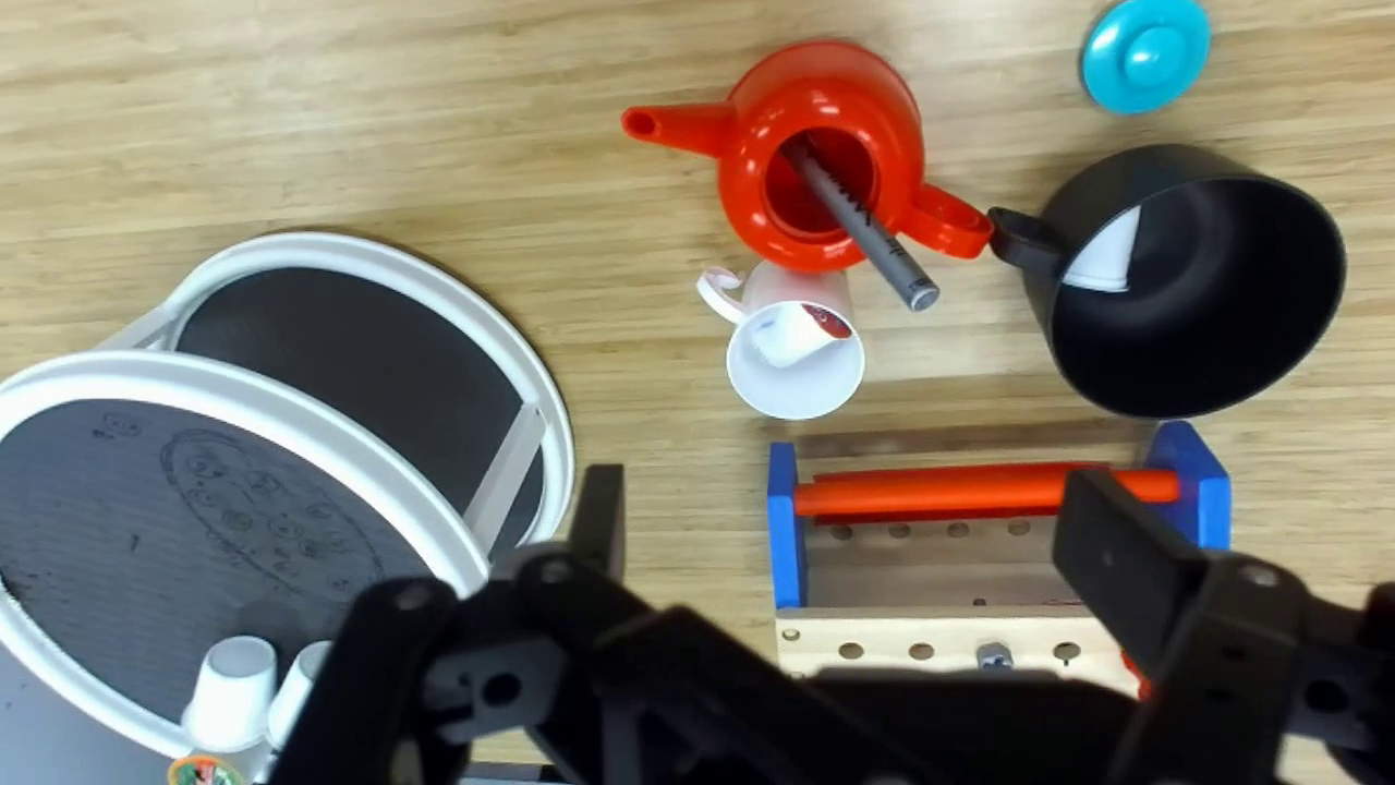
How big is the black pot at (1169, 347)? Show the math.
Actual span ≈ 14.0 cm
Edge pixels: (1126, 150), (1237, 403)
Span in the image = √((1237 − 1126)² + (403 − 150)²) = 276 px
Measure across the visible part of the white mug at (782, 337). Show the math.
Actual span ≈ 7.1 cm
Edge pixels: (727, 351), (851, 321)
Span in the image = √((851 − 727)² + (351 − 321)²) = 128 px
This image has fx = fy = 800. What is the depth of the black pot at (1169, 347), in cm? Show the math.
Depth = focal length × actual span / span in the image = 800 × 14.0 / 276 = 40.6 cm
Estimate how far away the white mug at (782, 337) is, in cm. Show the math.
Depth = focal length × actual span / span in the image = 800 × 7.1 / 128 = 44.4 cm
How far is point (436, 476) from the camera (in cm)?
60.2
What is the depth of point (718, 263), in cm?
49.4
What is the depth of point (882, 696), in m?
0.093
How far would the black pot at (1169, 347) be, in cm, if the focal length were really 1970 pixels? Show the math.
Depth = focal length × actual span / span in the image = 1970 × 14.0 / 276 = 99.9 cm
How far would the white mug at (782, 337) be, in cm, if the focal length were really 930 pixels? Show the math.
Depth = focal length × actual span / span in the image = 930 × 7.1 / 128 = 51.6 cm
